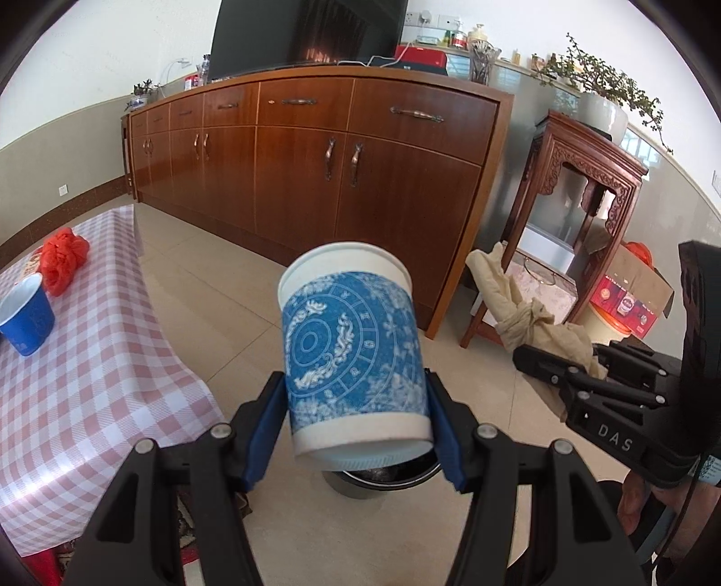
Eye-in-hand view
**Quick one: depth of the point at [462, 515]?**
18.1 in.

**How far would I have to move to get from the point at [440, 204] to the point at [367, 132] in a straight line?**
11.2 in.

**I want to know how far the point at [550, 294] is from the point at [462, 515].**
25.3 in.

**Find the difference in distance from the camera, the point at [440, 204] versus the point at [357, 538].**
9.8 in.

